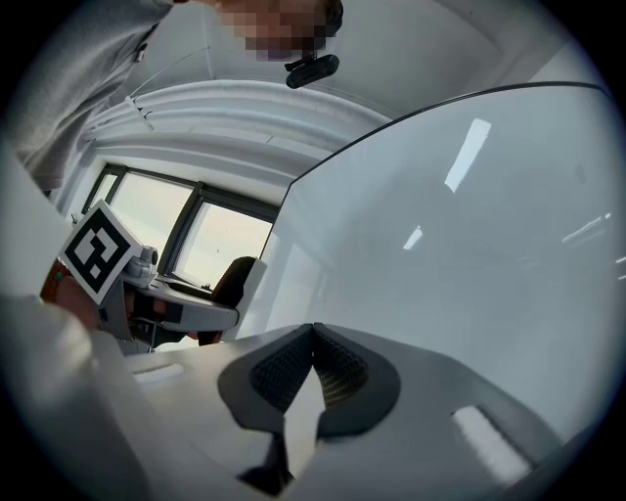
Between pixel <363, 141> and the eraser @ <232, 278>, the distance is 50.7 centimetres.
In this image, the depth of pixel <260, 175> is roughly 101.2 centimetres.
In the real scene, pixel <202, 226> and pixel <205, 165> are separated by 52.4 centimetres, point to point.
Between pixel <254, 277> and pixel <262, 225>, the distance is 113.1 centimetres.
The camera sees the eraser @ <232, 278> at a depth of 16.3 centimetres.
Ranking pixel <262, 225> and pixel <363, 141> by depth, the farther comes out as pixel <262, 225>.
